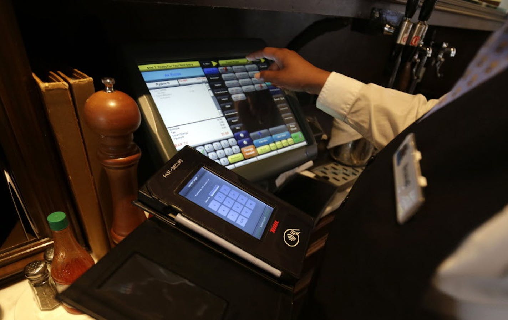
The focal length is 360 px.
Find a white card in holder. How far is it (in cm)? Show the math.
Location: (407, 179)
Edge pixels: (403, 223), (409, 134)
Apparent span = sqrt((409 - 403)**2 + (223 - 134)**2) = 89 px
Physical span ~ 9.4 cm
Depth = focal length * physical span / apparent span = 360 * 9.4 / 89 = 38.0 cm
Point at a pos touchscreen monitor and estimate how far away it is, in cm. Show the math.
Location: (219, 106)
Edge pixels: (127, 56), (313, 156)
Apparent span = sqrt((313 - 127)**2 + (156 - 56)**2) = 211 px
Physical span ~ 39.6 cm
Depth = focal length * physical span / apparent span = 360 * 39.6 / 211 = 67.6 cm
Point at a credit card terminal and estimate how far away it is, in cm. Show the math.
Location: (229, 213)
Edge pixels: (156, 173), (304, 252)
Apparent span = sqrt((304 - 156)**2 + (252 - 173)**2) = 168 px
Physical span ~ 21.6 cm
Depth = focal length * physical span / apparent span = 360 * 21.6 / 168 = 46.3 cm
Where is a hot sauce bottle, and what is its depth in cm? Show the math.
Location: (66, 255)
Edge pixels: (59, 211), (75, 313)
Apparent span = sqrt((75 - 59)**2 + (313 - 211)**2) = 103 px
Physical span ~ 13.8 cm
Depth = focal length * physical span / apparent span = 360 * 13.8 / 103 = 48.2 cm
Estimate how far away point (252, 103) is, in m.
0.731
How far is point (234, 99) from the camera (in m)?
0.700
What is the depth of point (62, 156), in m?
0.489
